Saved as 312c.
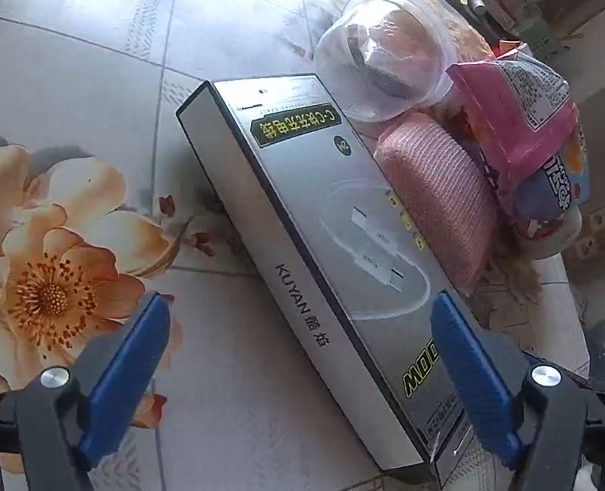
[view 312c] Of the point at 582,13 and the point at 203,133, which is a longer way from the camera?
point at 582,13
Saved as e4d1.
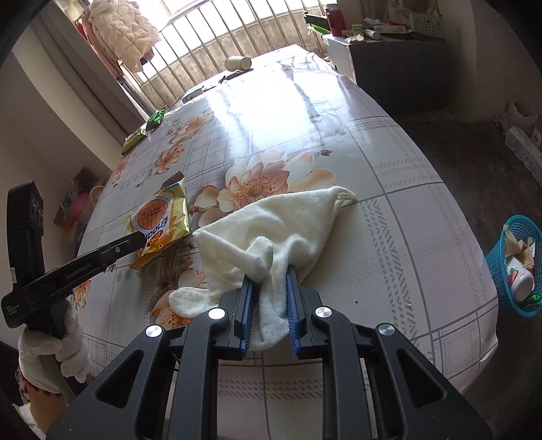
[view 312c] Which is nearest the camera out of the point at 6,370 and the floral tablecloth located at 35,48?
point at 6,370
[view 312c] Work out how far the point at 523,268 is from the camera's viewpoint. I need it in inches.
12.9
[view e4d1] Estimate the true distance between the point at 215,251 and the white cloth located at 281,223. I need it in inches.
1.7
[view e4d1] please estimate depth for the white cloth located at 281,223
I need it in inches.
5.1
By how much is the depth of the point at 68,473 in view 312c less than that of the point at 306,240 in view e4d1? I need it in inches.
2.8
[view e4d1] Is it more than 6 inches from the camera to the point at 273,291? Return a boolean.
False
